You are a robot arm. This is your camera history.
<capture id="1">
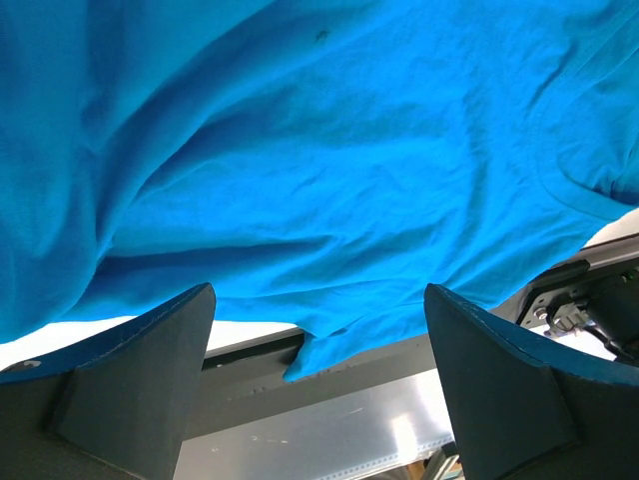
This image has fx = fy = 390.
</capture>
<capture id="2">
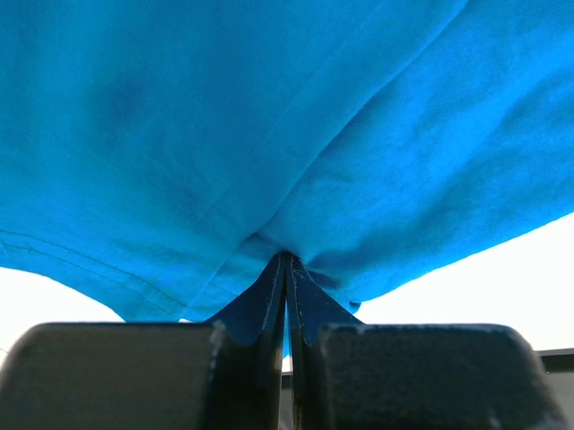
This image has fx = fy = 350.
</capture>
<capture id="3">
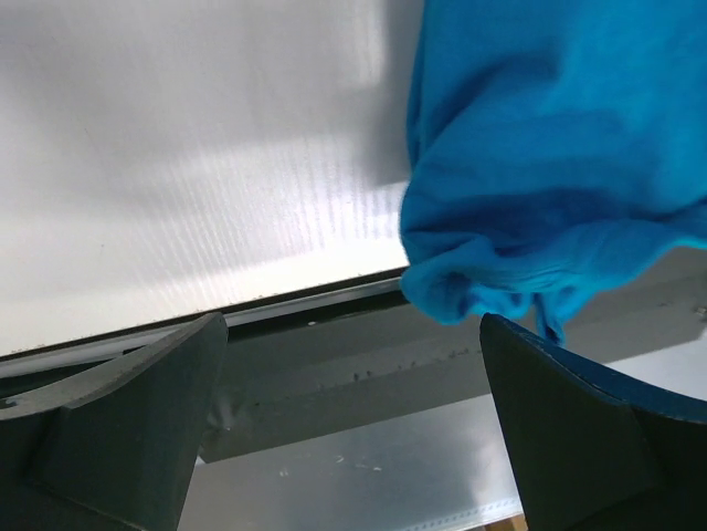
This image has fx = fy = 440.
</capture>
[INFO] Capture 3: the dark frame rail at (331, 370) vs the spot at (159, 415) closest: The spot at (159, 415).
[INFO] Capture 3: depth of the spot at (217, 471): 33.9 cm.
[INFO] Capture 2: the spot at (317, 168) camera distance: 10.9 cm.
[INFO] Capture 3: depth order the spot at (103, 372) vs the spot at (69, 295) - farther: The spot at (69, 295).
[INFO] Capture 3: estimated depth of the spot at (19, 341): 20.2 cm.
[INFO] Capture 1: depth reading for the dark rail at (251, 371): 35.3 cm.
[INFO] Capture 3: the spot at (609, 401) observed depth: 7.5 cm.
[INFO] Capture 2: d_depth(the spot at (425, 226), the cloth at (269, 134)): 2.1 cm.
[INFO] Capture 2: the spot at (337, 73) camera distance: 9.0 cm.
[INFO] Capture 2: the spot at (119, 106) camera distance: 10.1 cm.
